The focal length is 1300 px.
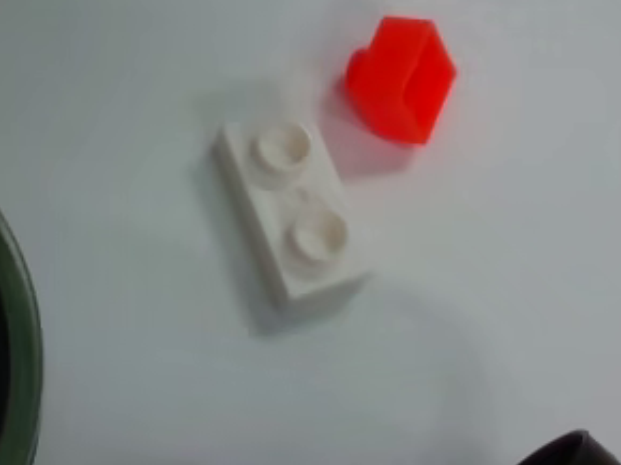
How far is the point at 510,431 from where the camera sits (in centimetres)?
22.1

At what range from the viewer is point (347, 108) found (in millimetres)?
231

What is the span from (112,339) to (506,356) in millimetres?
66

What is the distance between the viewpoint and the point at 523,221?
23.2cm

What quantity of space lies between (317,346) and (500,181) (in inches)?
1.76

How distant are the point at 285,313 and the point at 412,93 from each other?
4.2cm

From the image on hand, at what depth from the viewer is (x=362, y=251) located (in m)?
0.215

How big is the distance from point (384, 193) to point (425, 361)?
29 millimetres

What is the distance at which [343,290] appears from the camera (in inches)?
8.60

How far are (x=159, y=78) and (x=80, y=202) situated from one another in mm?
27

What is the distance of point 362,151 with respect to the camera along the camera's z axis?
0.752ft

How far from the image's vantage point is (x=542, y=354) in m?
0.226

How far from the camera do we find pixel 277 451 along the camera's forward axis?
212 mm

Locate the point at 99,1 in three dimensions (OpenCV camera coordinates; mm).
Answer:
(-37, -41, 227)

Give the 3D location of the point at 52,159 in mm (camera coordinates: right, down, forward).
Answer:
(-43, -12, 217)

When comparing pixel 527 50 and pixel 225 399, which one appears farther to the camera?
pixel 527 50

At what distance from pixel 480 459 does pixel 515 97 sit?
2.54 inches

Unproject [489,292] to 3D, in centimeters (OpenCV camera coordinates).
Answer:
(3.0, 1.0, 22.7)

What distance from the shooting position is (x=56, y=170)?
217 mm

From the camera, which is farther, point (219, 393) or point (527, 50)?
point (527, 50)
